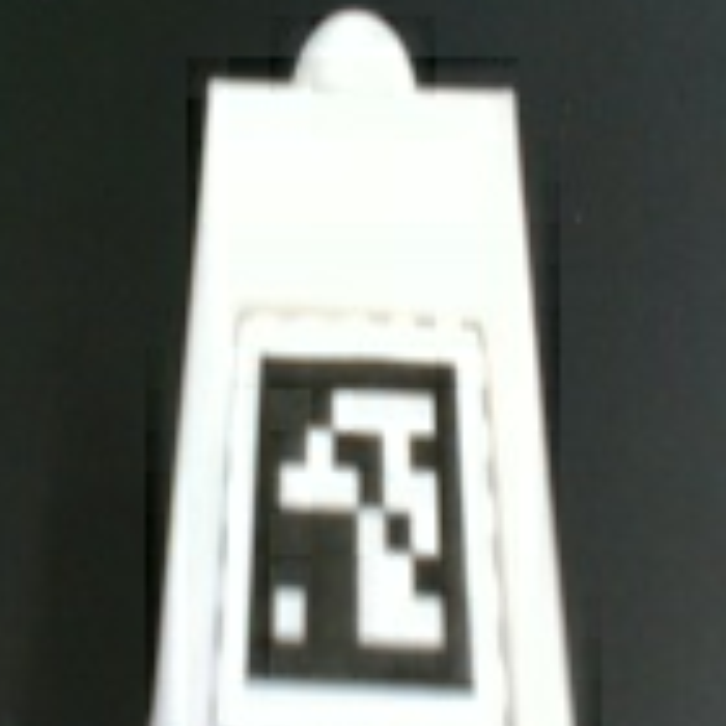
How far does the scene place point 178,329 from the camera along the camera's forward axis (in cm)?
12.5

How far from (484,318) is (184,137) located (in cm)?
7.1

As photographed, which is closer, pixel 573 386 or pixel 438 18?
pixel 573 386

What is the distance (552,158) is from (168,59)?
0.222 ft

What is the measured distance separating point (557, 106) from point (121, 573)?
3.39 inches

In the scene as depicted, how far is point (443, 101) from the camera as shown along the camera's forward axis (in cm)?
9.6

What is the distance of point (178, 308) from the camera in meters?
0.13

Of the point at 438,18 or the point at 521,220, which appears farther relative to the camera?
the point at 438,18

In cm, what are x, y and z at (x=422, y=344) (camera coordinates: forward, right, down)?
(8.4, 0.6, -0.1)

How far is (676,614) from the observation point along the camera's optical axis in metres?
0.11

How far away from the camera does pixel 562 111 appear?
0.14 meters

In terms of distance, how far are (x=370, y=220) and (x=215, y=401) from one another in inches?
0.82

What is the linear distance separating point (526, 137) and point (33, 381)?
8.4 cm

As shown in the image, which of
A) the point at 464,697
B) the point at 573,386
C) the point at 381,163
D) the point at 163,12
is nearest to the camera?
the point at 464,697

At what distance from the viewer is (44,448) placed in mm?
116

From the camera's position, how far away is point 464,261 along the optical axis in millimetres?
88

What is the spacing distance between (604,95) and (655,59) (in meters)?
0.01

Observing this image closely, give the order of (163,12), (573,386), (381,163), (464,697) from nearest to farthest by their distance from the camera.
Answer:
(464,697) < (381,163) < (573,386) < (163,12)

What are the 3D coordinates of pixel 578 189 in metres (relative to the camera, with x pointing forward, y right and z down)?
(0.139, 0.036, -0.016)

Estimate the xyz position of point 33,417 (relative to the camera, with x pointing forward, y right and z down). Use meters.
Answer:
(0.118, -0.048, 0.004)

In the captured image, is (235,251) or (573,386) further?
(573,386)

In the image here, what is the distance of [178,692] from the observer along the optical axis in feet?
0.23

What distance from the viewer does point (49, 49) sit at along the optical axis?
144 millimetres
